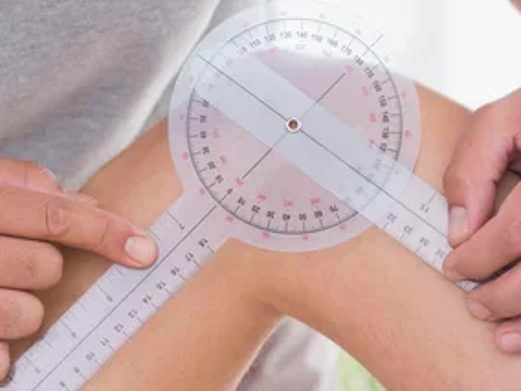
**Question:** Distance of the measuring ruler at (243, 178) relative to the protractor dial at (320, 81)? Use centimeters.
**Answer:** Looks like 5.0 centimeters.

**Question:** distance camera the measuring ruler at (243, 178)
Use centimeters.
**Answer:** The camera is 74.2 centimeters from the measuring ruler at (243, 178).

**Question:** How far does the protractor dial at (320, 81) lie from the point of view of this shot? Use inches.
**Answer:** It's roughly 29.5 inches from the lens.

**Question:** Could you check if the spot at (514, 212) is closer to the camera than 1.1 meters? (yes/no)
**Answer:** yes

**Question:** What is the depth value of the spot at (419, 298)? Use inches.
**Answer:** Roughly 28.7 inches from the viewpoint.

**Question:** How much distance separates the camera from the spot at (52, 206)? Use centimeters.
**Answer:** Depth: 73.7 centimeters.

